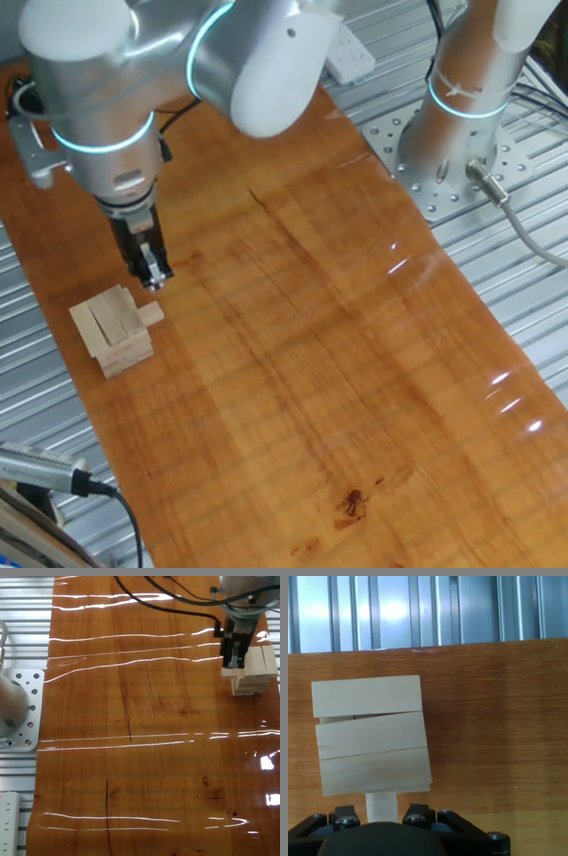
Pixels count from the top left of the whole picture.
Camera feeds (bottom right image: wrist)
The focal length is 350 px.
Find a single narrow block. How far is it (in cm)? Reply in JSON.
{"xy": [381, 808], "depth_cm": 28.2}
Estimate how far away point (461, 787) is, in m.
0.339
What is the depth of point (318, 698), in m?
0.241
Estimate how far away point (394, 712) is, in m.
0.243
